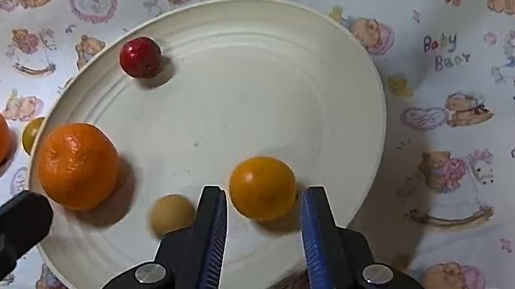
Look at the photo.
Is the strip of image to the left of the red cherry at [140, 55] narrower than the strip to its right? yes
Starting from the centre of the picture, which direction leads away from the red cherry at [140, 55], left or right? right
